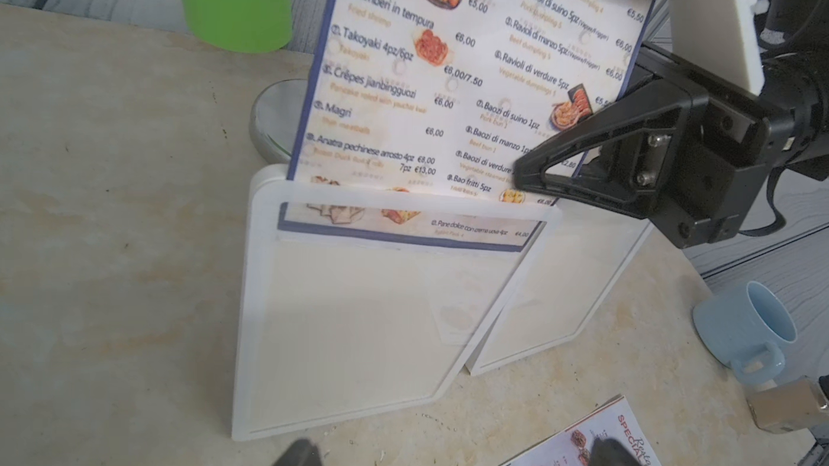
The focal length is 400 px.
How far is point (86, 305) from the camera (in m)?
0.284
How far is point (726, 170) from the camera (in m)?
0.172
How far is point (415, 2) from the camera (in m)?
0.137
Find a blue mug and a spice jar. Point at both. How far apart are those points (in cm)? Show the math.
Blue mug: pixel (744, 325), depth ≈ 53.6 cm
Spice jar: pixel (807, 401), depth ≈ 48.9 cm
Offset in the image plane ≈ 8.9 cm
Depth offset = 53.6 - 48.9 = 4.7 cm
Distance = √(offset in the image plane² + depth offset²) = √(8.9² + 4.7²) = 10.1 cm
